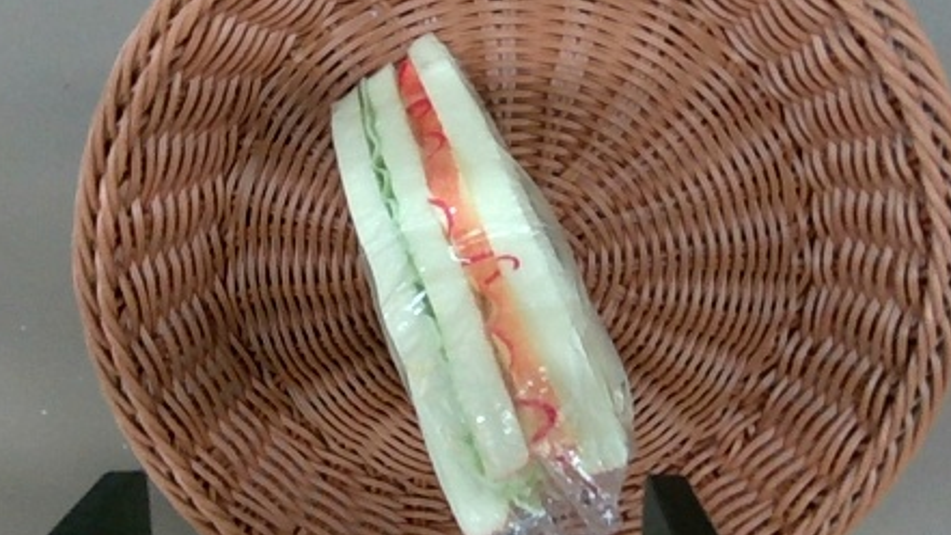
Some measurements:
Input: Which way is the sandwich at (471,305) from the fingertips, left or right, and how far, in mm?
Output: right by 14mm
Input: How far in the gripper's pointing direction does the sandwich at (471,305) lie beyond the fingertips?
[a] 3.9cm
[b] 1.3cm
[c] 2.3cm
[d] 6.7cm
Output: [d] 6.7cm
